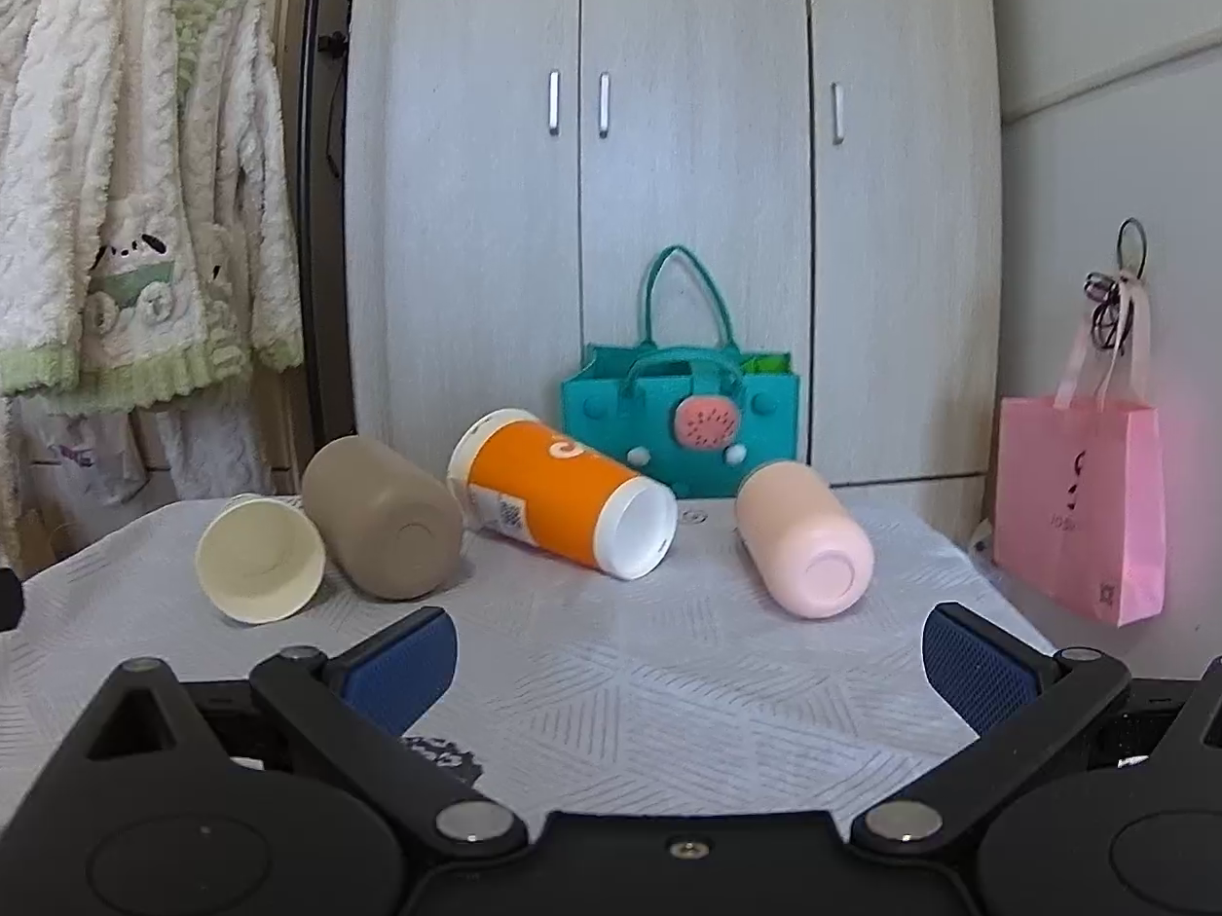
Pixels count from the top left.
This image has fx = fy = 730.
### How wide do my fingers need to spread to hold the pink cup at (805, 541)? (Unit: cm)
Just about 5.6 cm.

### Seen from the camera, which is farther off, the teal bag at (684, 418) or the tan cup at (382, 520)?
The teal bag is deeper.

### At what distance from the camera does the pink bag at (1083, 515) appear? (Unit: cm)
Close to 79.5 cm.

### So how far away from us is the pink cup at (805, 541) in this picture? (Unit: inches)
Around 13.9 in.

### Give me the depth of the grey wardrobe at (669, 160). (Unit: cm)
97.3 cm from the camera.

